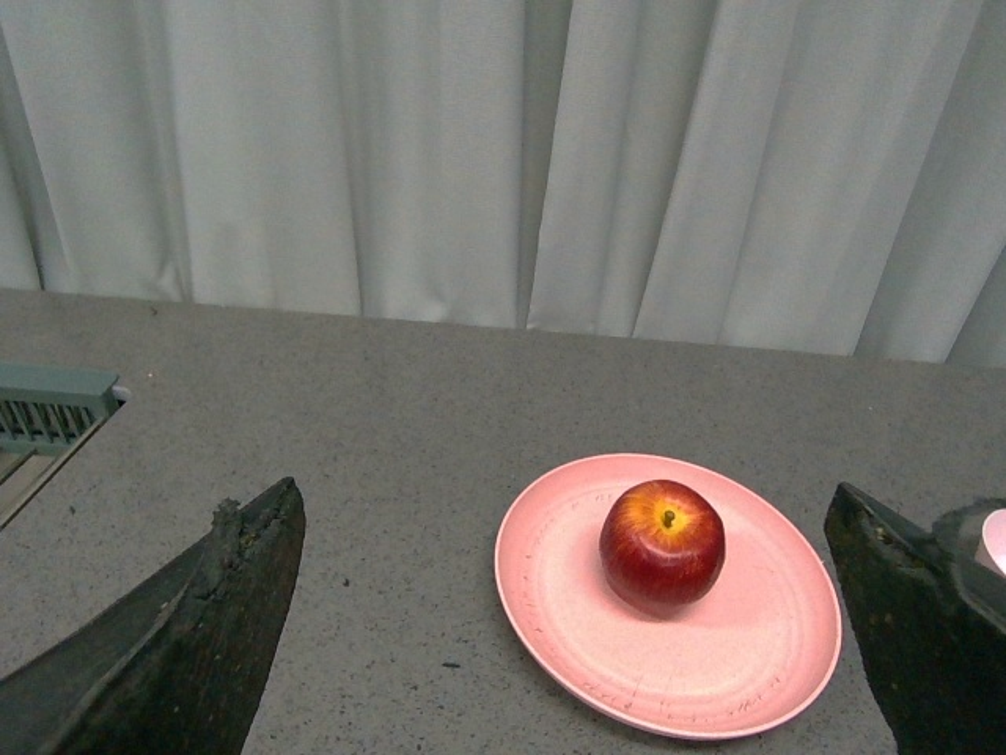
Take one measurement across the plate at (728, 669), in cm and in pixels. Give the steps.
Real size ≈ 22.2 cm
Edge pixels: (507, 516), (829, 677)
Apparent size = √((829 − 507)² + (677 − 516)²) = 360 px
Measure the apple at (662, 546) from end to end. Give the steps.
Real size ≈ 8.2 cm
Edge pixels: (630, 603), (694, 491)
Apparent size = √((694 − 630)² + (603 − 491)²) = 129 px
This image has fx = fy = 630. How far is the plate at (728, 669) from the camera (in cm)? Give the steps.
Depth = focal length × real size ÷ apparent size = 630 × 22.2 ÷ 360 = 38.9 cm
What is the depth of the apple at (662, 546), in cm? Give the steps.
Depth = focal length × real size ÷ apparent size = 630 × 8.2 ÷ 129 = 40.0 cm
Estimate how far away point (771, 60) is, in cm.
56.9
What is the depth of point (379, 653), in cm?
38.5
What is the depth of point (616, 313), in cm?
73.9
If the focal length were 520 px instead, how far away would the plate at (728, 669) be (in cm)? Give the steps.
Depth = focal length × real size ÷ apparent size = 520 × 22.2 ÷ 360 = 32.1 cm
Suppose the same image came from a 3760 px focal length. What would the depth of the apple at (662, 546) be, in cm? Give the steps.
Depth = focal length × real size ÷ apparent size = 3760 × 8.2 ÷ 129 = 239.0 cm
